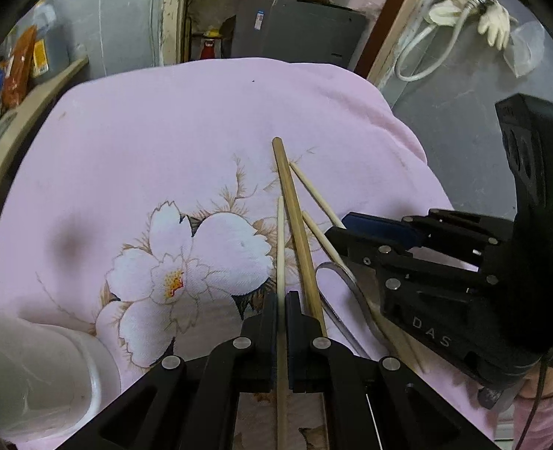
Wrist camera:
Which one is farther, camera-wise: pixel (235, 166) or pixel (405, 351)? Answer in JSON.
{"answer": "pixel (235, 166)"}
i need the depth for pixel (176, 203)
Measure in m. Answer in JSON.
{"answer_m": 0.136}
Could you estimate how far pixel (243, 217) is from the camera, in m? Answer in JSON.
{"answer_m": 0.141}
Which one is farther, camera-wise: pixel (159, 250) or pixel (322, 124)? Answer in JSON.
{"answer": "pixel (322, 124)"}
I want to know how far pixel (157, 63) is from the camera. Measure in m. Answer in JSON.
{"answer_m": 0.431}
